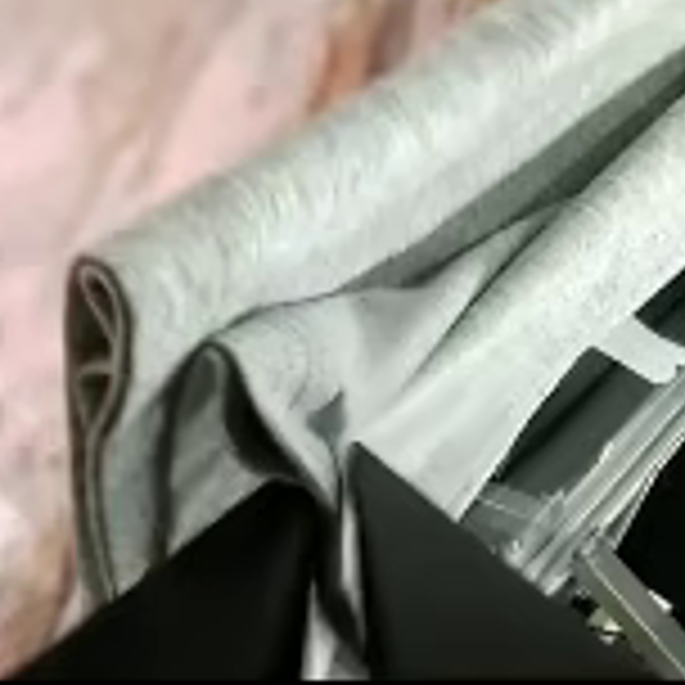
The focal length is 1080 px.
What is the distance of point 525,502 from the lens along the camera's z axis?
1.834ft

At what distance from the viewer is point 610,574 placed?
2.195 ft

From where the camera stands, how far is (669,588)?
0.820m

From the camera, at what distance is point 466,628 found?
0.349 feet

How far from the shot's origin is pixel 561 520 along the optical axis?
607 mm

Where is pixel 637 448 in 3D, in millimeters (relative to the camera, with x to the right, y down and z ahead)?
(184, 66, 679)

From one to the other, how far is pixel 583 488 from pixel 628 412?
0.056 m

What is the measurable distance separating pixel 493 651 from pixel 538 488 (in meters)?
0.484

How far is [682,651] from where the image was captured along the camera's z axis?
0.639 metres

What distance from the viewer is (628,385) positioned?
0.642m

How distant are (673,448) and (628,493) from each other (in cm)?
7.3

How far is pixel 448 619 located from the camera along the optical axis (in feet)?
0.355

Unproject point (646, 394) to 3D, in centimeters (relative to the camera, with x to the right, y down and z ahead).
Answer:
(18.2, 3.1, 65.1)

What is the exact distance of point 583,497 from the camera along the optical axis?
2.038 feet

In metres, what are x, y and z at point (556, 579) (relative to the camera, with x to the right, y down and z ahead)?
(0.129, 0.143, 0.657)
